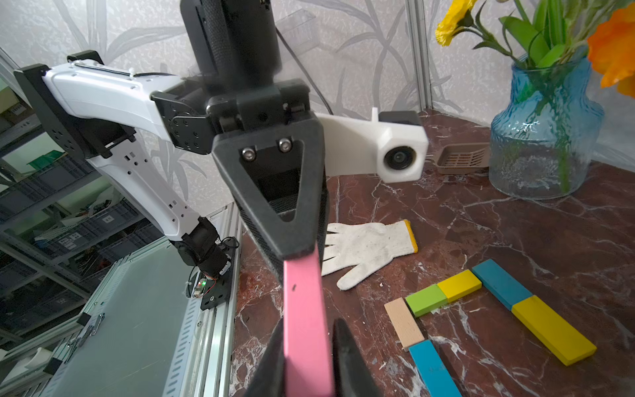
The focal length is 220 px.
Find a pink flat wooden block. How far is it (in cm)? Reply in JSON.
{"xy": [304, 298], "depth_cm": 8.2}
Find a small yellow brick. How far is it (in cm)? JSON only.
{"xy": [459, 285], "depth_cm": 31.6}
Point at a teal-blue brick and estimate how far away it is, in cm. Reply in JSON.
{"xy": [501, 288], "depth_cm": 29.1}
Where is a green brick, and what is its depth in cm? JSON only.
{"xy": [426, 298], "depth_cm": 32.1}
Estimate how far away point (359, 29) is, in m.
0.661
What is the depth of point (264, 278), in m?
0.497
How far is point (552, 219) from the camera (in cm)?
34.0
